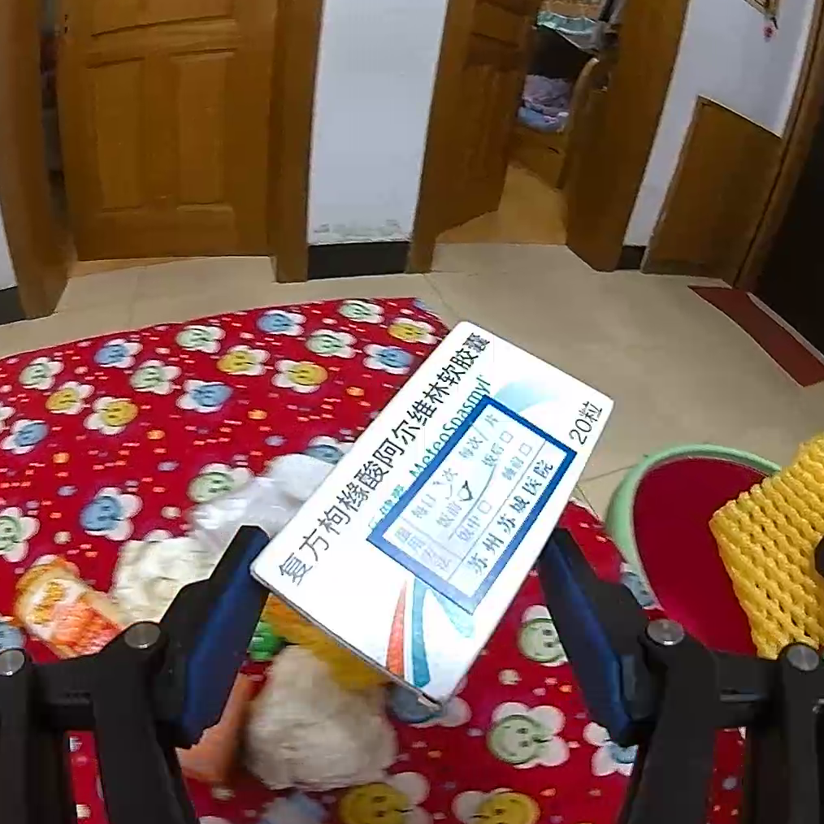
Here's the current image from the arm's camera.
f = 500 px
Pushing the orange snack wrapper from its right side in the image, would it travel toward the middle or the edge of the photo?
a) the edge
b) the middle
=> a
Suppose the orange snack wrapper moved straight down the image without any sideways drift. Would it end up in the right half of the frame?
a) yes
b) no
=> b
